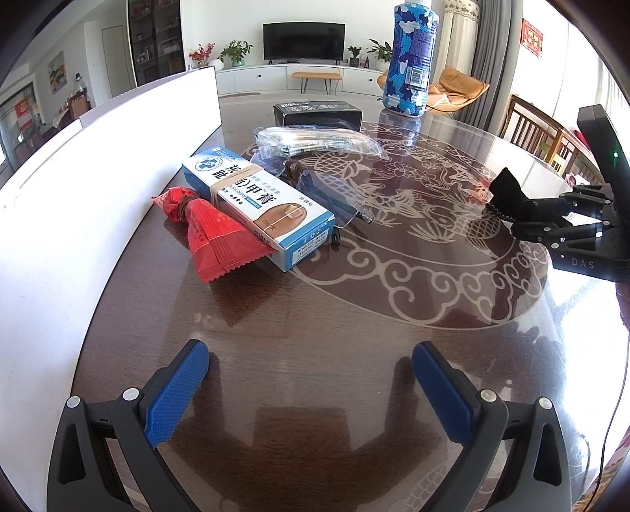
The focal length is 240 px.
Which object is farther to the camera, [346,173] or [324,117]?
[324,117]

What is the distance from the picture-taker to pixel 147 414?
55 millimetres

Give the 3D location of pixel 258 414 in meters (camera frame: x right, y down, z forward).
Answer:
(-0.024, 0.066, 0.098)

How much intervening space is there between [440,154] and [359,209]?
0.20m

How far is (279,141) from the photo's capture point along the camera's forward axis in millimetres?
206

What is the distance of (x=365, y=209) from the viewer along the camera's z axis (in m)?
0.18

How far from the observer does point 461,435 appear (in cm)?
5.4

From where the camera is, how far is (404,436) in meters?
0.09

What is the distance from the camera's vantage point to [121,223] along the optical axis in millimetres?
147

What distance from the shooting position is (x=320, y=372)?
112 millimetres

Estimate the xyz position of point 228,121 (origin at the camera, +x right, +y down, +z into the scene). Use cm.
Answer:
(-12.9, -24.3, 31.9)

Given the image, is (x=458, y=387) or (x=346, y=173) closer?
(x=458, y=387)

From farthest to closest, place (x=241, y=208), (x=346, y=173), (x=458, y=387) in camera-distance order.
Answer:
(x=346, y=173), (x=241, y=208), (x=458, y=387)

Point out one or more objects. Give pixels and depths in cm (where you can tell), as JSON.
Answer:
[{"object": "white-and-blue ointment box", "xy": [258, 205], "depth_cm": 14.5}, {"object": "black velvet pouch", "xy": [505, 193], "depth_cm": 16.5}, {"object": "glossy dark worktop", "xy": [315, 315], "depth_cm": 13.0}, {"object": "black carton", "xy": [317, 112], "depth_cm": 24.4}, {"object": "blue camouflage-pattern bottle", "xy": [409, 63]}]

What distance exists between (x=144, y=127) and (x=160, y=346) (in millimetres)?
182

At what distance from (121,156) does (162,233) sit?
76 mm

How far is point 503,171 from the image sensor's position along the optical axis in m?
0.16

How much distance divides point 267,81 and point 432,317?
2.92 metres
